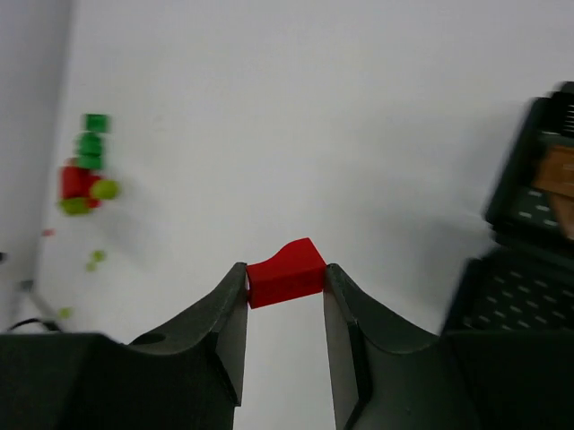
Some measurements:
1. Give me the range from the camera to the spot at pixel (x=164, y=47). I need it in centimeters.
52.5 cm.
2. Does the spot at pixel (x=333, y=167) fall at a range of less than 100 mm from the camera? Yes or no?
No.
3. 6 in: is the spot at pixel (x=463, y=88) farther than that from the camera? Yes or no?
Yes.
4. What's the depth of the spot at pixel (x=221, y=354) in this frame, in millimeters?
84 mm.
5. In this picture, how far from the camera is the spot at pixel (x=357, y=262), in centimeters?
34.7 cm.
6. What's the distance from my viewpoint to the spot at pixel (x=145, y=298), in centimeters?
55.9 cm.
